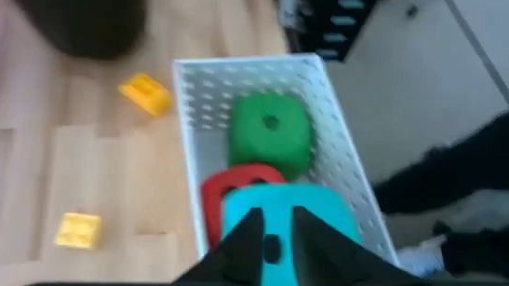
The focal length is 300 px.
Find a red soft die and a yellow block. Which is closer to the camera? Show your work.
Red soft die: pixel (243, 175), depth ≈ 26.9 cm
Yellow block: pixel (141, 88), depth ≈ 37.3 cm
Depths: 26.9 < 37.3
Answer: red soft die
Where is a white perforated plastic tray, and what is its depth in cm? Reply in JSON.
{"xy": [212, 80], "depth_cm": 29.6}
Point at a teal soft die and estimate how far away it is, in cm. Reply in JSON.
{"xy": [276, 198], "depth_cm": 17.7}
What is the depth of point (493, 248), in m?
0.830
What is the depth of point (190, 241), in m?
0.321
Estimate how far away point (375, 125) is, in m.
1.489
